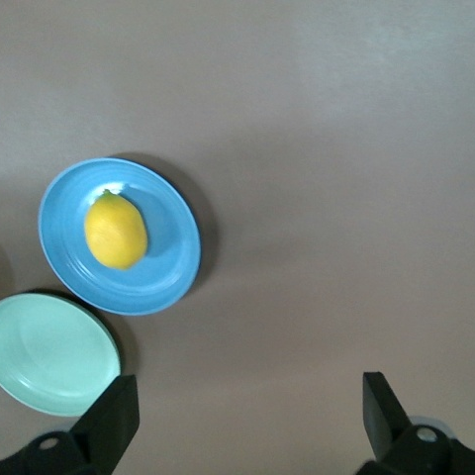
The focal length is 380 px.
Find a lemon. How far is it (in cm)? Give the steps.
Pixel: (117, 231)
Edges: (89, 208), (141, 257)
Size in pixels = sqrt((141 - 89)^2 + (257 - 208)^2) = 71 px
Actual size ≈ 7.6 cm
Depth = focal length * actual size / size in pixels = 380 * 7.6 / 71 = 40.7 cm
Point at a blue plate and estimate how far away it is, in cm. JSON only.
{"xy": [170, 268], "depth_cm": 47.5}
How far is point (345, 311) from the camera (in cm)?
48.3
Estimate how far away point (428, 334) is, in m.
0.48
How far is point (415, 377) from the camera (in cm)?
50.7
